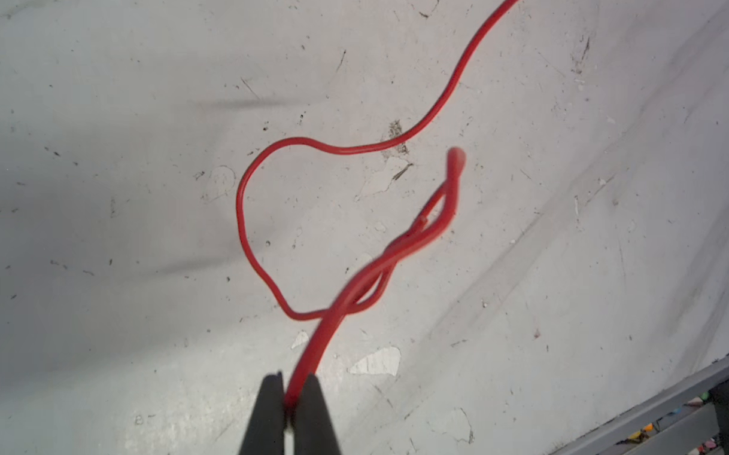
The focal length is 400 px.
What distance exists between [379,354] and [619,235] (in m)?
0.207

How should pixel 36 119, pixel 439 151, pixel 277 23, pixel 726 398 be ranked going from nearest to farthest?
pixel 36 119, pixel 277 23, pixel 439 151, pixel 726 398

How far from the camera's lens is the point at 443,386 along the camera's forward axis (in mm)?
243

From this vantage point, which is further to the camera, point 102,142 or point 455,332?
point 455,332

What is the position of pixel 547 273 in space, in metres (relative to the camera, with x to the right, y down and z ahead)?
(0.112, 0.025, 0.287)

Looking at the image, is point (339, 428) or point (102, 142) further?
point (339, 428)

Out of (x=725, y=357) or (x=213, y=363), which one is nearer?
(x=213, y=363)

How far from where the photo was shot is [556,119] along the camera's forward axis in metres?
0.298

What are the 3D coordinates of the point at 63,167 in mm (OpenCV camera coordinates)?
(-122, -22, 145)

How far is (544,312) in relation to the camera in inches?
11.21

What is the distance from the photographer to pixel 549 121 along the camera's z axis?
295 mm

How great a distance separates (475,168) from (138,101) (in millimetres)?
193

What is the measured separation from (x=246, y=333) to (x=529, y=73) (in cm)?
23.9

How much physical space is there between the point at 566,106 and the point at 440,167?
12.2 cm

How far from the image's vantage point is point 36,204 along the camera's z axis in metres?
0.140

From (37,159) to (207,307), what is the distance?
3.57 inches

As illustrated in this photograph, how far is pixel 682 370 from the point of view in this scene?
35.5 centimetres

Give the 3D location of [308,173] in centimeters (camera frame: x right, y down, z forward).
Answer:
(-2.9, -2.6, 20.1)

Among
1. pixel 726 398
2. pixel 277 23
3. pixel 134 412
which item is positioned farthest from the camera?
pixel 726 398

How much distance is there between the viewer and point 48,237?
14.3 centimetres

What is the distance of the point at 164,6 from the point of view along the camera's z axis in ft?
0.537

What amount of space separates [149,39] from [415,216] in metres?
0.161

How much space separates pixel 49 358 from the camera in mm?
145
